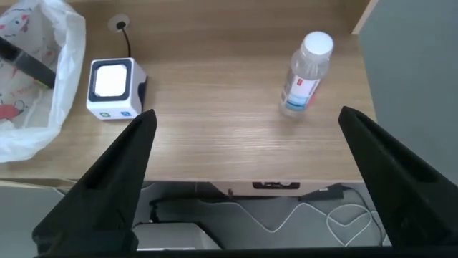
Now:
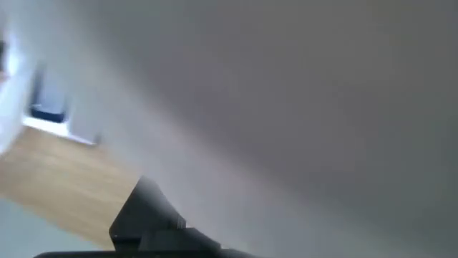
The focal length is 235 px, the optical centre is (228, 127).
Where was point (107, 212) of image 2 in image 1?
[162, 155]
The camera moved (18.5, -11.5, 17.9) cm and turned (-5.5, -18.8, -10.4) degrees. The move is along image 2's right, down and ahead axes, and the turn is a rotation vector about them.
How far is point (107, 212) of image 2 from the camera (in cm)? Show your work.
Same point in image 1: (162, 155)
Lens distortion: small
With the camera's turn undone = (162, 155) rotated by (5.5, 18.8, 10.4) degrees = (239, 127)
Parallax in x = 239 - 107 = 132 px
Pixels from centre = 239 - 228 = 11 px
Depth = (focal length * move right - pixels from centre * move ahead) / parallax = (235 * 18.5 - 11 * 17.9) / 132 = (4347.5 - 196.9) / 132 = 4150.6 / 132 = 31.4 cm
